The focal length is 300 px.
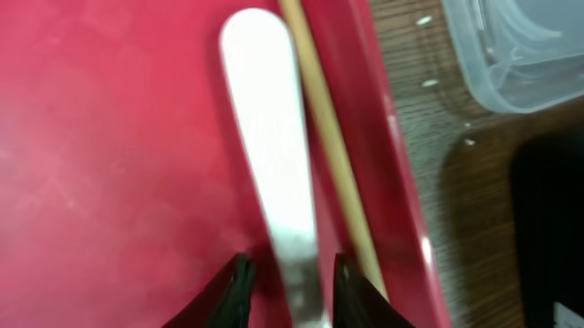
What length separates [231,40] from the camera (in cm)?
8.8

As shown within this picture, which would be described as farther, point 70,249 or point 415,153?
point 415,153

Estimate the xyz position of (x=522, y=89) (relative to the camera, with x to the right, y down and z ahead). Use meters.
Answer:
(0.093, -0.030, 0.119)

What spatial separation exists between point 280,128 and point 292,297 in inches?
2.11

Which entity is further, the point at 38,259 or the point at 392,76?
the point at 392,76

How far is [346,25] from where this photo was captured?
0.300ft

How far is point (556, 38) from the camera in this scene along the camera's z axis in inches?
5.12

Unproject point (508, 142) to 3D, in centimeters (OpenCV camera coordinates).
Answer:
(9.6, -1.0, 13.1)

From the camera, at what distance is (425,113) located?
0.387 ft

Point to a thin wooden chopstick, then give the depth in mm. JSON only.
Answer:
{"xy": [329, 137], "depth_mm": 98}

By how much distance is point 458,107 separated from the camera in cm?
12.2

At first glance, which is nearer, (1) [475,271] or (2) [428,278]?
(2) [428,278]

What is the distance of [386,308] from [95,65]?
98 mm

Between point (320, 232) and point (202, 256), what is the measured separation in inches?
1.60

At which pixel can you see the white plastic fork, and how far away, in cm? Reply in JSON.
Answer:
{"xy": [269, 137], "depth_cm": 9.1}

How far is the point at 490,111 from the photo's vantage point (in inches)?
5.00

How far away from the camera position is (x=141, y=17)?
8.6 cm

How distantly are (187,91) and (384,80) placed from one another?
6.1 centimetres

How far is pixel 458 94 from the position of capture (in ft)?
0.399
